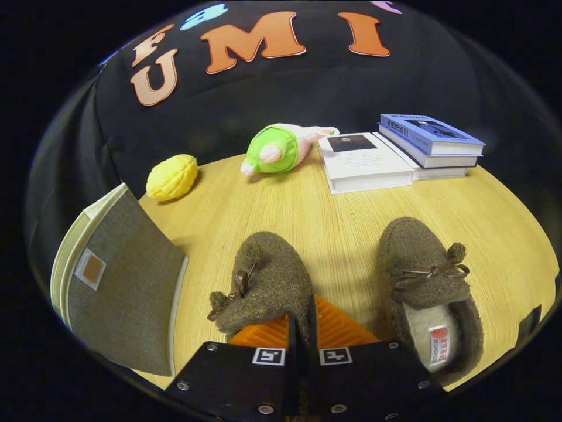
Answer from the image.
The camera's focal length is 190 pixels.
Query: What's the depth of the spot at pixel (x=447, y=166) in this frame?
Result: Approx. 0.258 m.
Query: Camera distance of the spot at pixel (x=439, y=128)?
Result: Approx. 0.285 m.
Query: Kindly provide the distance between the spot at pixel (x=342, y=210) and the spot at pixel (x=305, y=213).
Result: Approx. 0.060 m.
